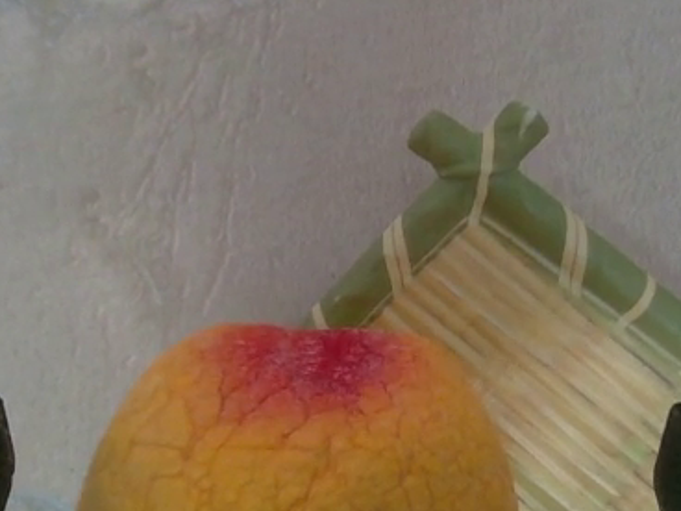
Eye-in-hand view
> Now find how far the spot at [380, 424] is from the orange fruit at pixel [306, 493]. I need it in inches. Answer in a sentence.
The Euclidean distance from the orange fruit at pixel [306, 493] to the spot at [380, 424] measures 0.4 in.
> is the camera less than 2.1 in away from the orange fruit at pixel [306, 493]
no
> Is the spot at [380, 424] at a shallower depth than the spot at [19, 208]?
yes
> Would you say the bamboo mat at pixel [611, 382] lies more than 12 in from where the camera is?
no
